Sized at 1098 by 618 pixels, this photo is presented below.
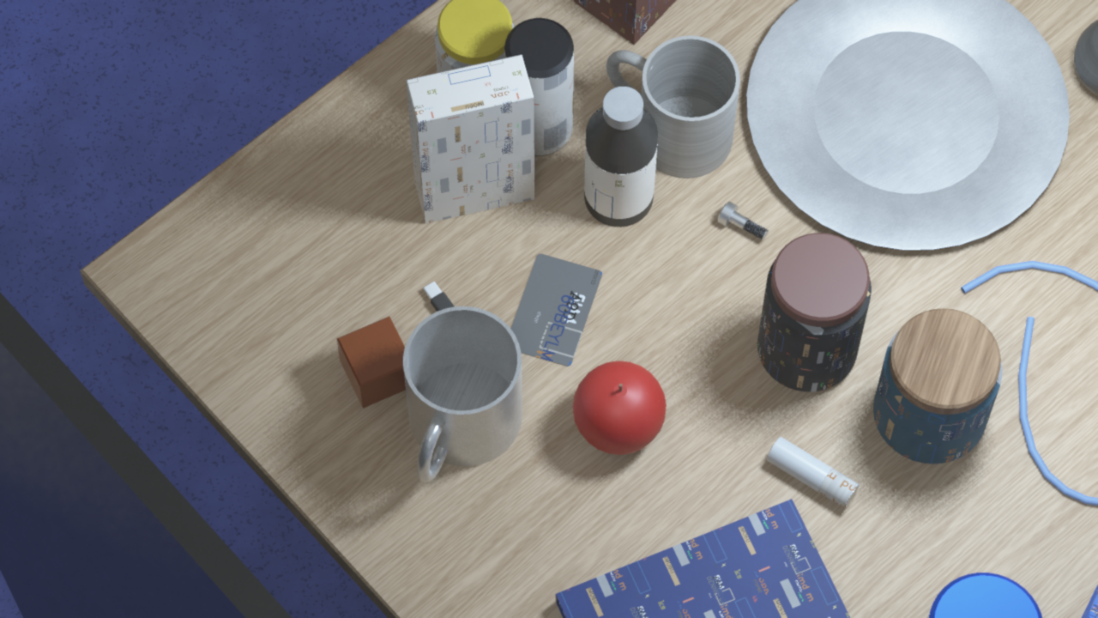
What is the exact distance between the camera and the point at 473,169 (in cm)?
230.4

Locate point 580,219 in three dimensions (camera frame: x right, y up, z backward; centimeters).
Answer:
(2.5, 7.1, -236.9)

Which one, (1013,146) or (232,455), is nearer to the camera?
(1013,146)

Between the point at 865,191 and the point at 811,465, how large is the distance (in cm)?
24.5

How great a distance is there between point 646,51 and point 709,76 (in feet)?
0.269

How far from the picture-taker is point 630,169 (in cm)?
227.9

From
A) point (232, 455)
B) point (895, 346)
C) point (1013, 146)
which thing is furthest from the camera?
point (232, 455)

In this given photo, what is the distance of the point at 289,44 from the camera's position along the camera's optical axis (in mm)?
3196

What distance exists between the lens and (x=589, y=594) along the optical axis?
7.276 ft

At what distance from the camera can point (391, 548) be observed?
2253 millimetres

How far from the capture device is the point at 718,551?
223.2cm

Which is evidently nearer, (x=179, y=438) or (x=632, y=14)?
(x=632, y=14)

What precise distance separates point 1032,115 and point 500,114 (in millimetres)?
453

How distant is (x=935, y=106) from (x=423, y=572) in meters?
0.567

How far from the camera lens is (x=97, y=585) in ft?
7.176

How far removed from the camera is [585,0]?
7.989ft

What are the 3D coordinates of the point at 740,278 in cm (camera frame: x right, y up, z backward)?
(15.0, 2.4, -234.8)
